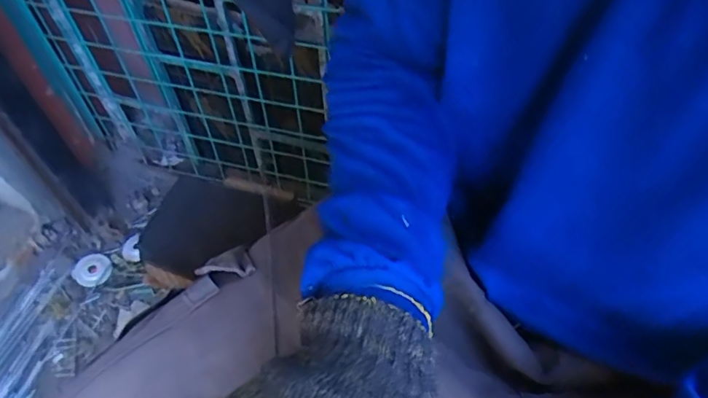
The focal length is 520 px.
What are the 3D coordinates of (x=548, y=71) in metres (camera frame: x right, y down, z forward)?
(0.095, -0.062, 0.255)

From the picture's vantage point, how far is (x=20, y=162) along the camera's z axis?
792 mm

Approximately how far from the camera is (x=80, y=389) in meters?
0.329

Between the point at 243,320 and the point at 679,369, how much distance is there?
29.5 cm

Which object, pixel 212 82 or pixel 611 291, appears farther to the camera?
pixel 212 82

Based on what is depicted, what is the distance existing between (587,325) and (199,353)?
0.269 metres

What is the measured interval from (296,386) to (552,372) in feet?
0.762

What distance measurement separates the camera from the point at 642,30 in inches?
7.66

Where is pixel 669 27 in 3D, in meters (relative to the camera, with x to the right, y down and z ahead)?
(0.114, -0.062, 0.189)

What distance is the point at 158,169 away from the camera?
1008mm

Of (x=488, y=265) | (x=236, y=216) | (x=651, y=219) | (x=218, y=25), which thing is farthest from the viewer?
(x=218, y=25)

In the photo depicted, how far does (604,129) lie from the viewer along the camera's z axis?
0.767ft

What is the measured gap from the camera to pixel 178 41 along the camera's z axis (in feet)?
2.373

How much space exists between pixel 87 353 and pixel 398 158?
0.756m

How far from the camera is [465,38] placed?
25.7cm

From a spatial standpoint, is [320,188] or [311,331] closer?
[311,331]

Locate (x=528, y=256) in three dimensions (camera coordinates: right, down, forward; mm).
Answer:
(111, 36, 332)

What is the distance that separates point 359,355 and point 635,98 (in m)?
0.157

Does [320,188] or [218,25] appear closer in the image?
[218,25]

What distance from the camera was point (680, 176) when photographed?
224mm

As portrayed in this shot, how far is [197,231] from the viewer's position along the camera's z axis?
0.635m

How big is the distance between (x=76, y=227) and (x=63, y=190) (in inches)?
5.06

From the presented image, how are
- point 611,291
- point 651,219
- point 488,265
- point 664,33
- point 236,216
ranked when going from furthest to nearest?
1. point 236,216
2. point 488,265
3. point 611,291
4. point 651,219
5. point 664,33
